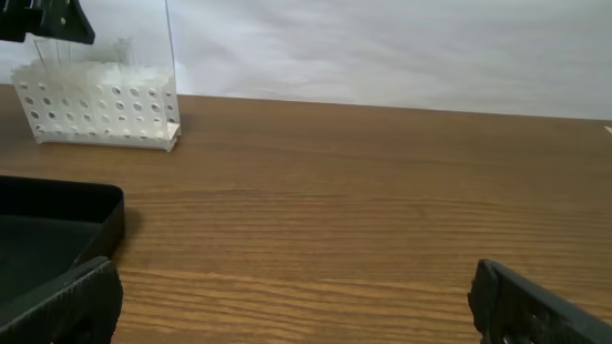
For the log: distance between the rack seen at (100, 104) and point (298, 343)? 360mm.
When you look at this picture and think about how far things are from the camera, which would you say is nearer, point (298, 343) or the rack seen at (100, 104)? Point (298, 343).
Give me the range from the camera to point (102, 274). 91mm.
Length of the straight line joining point (356, 224) and point (354, 2)? 347mm.
What depth would a depth sensor at the camera report for point (354, 2)? 537mm.
Distance from camera to point (356, 224): does it exceed 750mm? No.
Range to point (143, 289)? 286mm.
